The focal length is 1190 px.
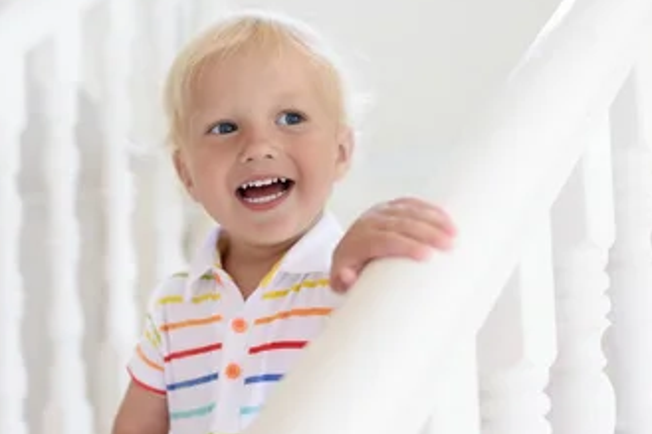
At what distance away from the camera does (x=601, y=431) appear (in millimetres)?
870

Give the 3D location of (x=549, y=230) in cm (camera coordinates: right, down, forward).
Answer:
(15, 1, 81)

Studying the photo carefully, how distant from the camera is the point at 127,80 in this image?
209cm

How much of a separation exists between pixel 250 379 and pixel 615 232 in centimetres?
37

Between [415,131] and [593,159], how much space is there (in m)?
1.63

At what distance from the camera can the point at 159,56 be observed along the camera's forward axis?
2224 millimetres

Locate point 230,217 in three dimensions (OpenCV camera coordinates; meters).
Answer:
(-0.10, 0.00, 1.20)

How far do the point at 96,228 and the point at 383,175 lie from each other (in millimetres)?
622

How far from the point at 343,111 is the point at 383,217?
0.54m

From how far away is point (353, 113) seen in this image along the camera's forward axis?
1.29m

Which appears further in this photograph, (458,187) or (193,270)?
(193,270)

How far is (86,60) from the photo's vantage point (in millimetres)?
2177

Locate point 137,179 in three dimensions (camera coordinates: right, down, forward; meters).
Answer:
(-0.38, -0.08, 2.40)

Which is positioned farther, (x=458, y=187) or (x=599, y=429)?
(x=599, y=429)

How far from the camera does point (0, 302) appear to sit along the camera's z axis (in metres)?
1.86

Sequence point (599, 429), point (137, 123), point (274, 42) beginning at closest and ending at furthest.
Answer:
point (599, 429) < point (274, 42) < point (137, 123)

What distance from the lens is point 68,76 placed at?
1996 millimetres

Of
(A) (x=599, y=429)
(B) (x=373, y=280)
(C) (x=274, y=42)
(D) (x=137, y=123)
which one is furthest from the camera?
(D) (x=137, y=123)

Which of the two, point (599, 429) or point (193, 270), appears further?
point (193, 270)

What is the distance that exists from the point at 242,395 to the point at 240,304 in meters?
0.11

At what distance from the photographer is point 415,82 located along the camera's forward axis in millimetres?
2523

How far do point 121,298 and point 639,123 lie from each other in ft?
4.04

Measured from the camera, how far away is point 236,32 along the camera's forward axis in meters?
1.22
